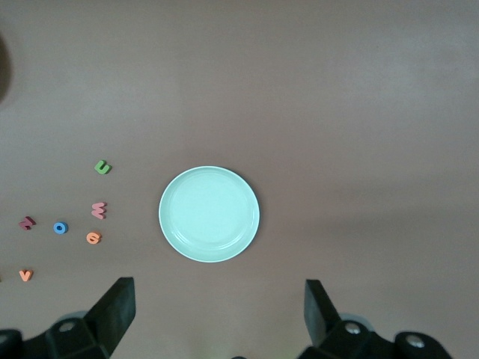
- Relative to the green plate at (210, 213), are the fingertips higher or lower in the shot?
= lower
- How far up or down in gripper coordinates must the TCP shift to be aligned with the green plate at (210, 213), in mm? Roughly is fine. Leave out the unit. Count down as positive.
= 57
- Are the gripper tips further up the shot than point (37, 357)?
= yes
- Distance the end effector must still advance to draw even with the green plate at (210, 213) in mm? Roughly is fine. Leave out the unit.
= 426
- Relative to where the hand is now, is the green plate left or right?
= left
